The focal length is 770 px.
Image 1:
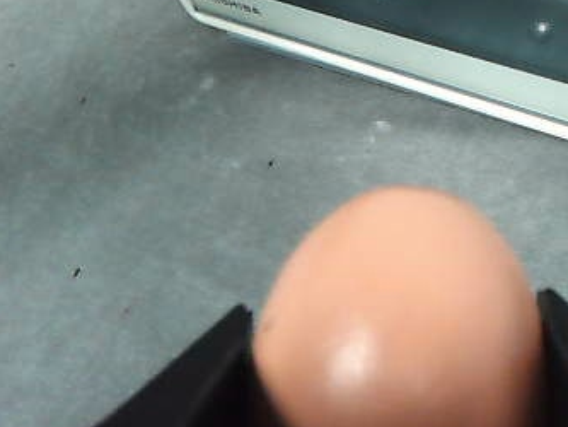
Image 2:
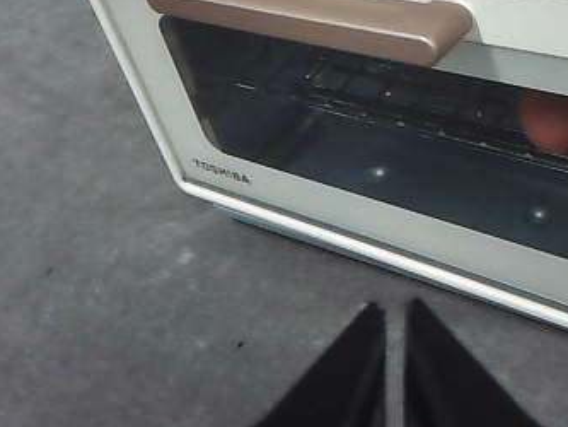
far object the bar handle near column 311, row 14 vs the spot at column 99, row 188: spot at column 99, row 188
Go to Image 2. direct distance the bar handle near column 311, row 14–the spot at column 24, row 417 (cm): 26.9
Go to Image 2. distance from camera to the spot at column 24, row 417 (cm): 42.3
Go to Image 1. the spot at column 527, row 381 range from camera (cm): 9.9
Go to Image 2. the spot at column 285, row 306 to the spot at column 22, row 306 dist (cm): 16.0
